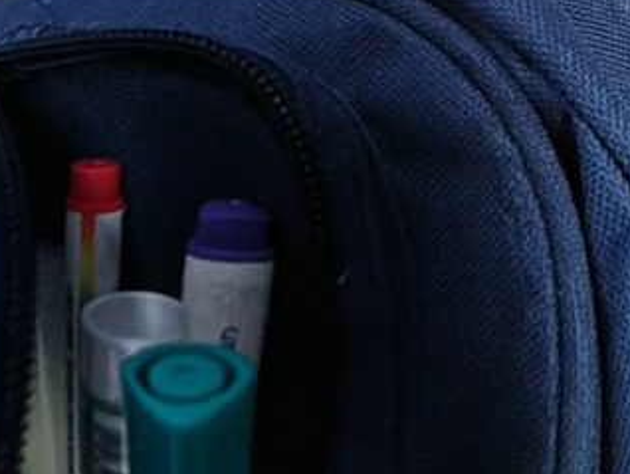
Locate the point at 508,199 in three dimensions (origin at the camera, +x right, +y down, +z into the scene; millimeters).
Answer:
(26, -5, 89)

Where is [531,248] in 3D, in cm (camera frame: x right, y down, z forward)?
(2.9, 0.1, 8.7)

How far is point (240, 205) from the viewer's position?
105 millimetres

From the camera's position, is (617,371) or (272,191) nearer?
(617,371)

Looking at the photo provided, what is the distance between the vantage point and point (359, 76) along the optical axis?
0.329ft

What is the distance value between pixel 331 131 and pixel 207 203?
0.074 ft

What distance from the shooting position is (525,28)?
0.088 meters

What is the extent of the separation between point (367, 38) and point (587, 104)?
1.29 inches

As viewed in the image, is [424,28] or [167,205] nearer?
[424,28]

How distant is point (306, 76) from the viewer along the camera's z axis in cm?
10.4

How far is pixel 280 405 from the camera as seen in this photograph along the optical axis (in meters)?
0.112

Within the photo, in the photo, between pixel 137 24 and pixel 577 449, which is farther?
pixel 137 24

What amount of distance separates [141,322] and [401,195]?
0.046m

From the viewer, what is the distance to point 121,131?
0.117 metres

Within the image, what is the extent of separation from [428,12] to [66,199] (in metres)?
0.071

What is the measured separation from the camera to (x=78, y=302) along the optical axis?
0.120 metres

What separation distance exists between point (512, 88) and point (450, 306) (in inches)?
1.24

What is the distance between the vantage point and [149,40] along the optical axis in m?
0.109

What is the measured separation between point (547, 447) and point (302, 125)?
5.9 centimetres

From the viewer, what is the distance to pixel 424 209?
0.098 meters

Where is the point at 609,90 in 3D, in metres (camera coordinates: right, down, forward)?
(0.040, -0.020, 0.085)
